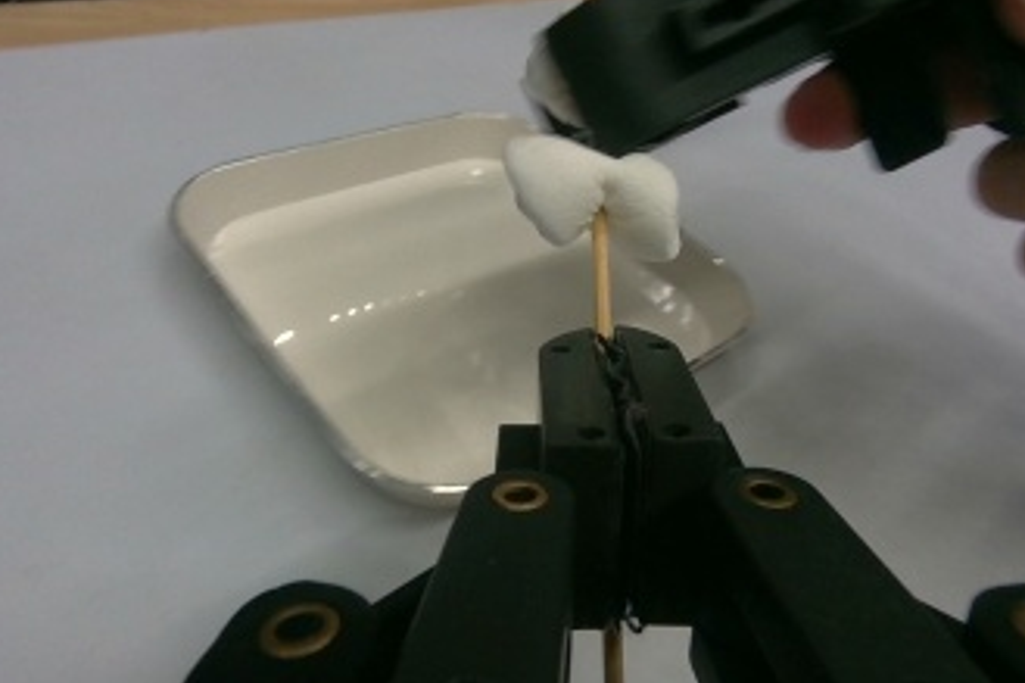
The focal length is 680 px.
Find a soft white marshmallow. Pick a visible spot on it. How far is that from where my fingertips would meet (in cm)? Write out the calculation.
Where the fingertips would meet: pixel (596, 410), depth ≈ 11.4 cm
Soft white marshmallow: pixel (568, 182), depth ≈ 12.8 cm
Forward = object depth - fingertip depth = 12.8 - 11.4 = 1.4 cm
Right of the fingertips ≈ -0.4 cm
Down from the fingertips ≈ -4.2 cm
Distance = √(forward² + right² + down²) = √(1.4² + (-0.4)² + (-4.2)²) = 4.4 cm
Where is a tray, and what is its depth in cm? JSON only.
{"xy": [394, 279], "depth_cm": 22.8}
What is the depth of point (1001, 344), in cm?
27.4
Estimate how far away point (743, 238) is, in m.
0.290
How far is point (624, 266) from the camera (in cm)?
25.6
